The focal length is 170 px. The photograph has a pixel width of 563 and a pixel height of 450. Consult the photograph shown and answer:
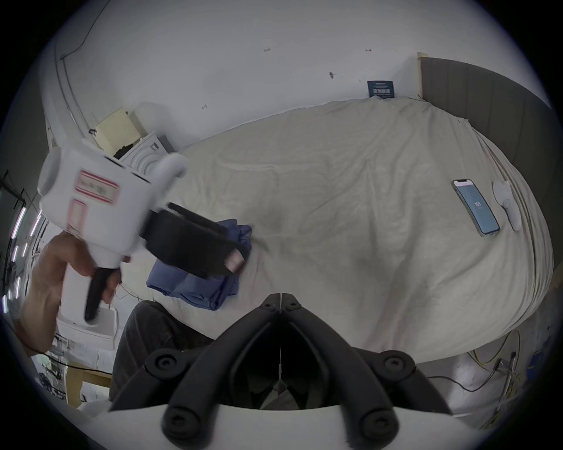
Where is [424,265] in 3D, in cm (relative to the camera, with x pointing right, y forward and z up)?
(20.8, 17.9, -5.9)

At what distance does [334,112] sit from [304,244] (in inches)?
27.10

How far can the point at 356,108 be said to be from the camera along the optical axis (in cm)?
60.4

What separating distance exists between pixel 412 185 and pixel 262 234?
0.325m

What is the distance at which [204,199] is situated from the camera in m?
0.476

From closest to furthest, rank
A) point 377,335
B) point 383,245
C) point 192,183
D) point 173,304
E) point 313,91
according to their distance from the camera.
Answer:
point 377,335 < point 383,245 < point 173,304 < point 192,183 < point 313,91

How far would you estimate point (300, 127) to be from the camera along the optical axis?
593mm

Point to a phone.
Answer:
(476, 206)

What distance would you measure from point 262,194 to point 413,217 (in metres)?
0.325

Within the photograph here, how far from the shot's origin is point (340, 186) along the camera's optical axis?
0.328m

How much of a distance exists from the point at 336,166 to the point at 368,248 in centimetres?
22.8

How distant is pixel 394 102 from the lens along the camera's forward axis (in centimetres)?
57.3

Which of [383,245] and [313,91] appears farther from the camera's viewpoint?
[313,91]

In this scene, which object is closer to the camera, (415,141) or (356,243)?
(356,243)

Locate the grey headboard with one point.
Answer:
[487,107]

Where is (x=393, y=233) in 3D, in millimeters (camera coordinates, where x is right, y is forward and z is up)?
(180, 230, -12)

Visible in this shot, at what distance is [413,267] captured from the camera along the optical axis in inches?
7.31

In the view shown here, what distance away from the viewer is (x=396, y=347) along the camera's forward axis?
0.444ft

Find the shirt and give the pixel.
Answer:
(195, 287)

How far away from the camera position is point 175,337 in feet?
0.875
